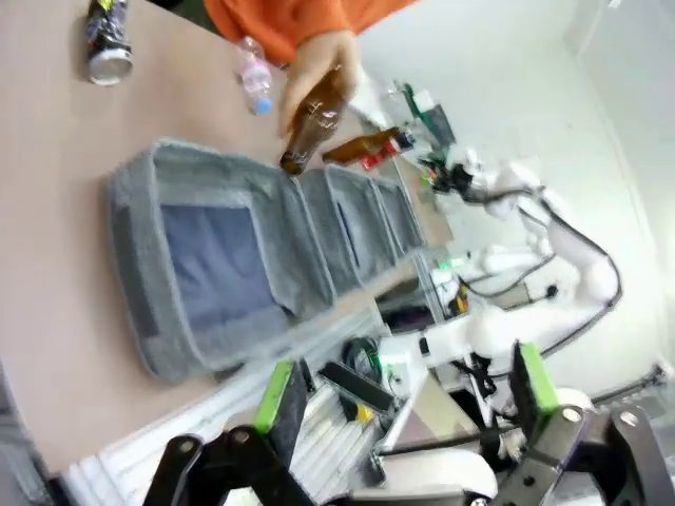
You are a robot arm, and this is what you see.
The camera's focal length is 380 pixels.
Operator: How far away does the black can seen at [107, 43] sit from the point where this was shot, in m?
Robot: About 0.32 m from the camera.
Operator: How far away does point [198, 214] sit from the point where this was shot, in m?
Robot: About 0.46 m from the camera.
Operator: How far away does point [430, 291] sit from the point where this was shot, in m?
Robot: About 2.10 m from the camera.
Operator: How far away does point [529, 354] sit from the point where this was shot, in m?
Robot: About 0.12 m from the camera.
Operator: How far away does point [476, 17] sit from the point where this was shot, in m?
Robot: About 2.48 m from the camera.
